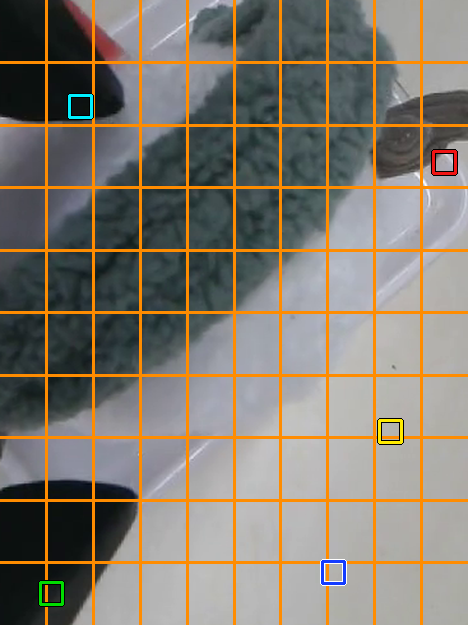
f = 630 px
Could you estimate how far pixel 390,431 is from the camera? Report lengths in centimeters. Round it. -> 32
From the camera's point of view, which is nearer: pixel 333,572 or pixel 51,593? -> pixel 51,593
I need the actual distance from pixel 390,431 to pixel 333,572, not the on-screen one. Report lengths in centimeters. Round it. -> 7
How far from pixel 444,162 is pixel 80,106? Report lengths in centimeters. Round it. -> 27
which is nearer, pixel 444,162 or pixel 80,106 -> pixel 80,106
